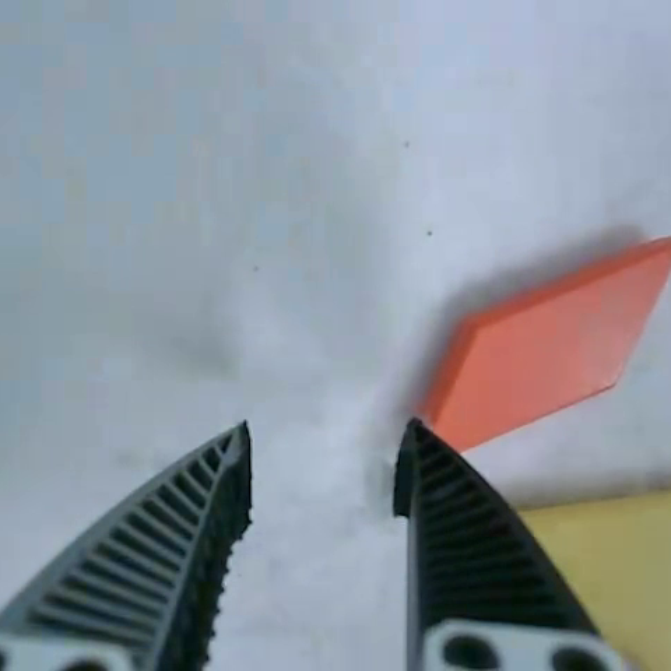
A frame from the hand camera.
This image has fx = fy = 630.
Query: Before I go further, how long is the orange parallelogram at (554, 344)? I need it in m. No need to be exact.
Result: around 0.05 meters
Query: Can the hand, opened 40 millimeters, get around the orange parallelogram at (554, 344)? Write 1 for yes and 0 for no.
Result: 1
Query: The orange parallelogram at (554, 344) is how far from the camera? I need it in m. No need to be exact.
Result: around 0.13 meters
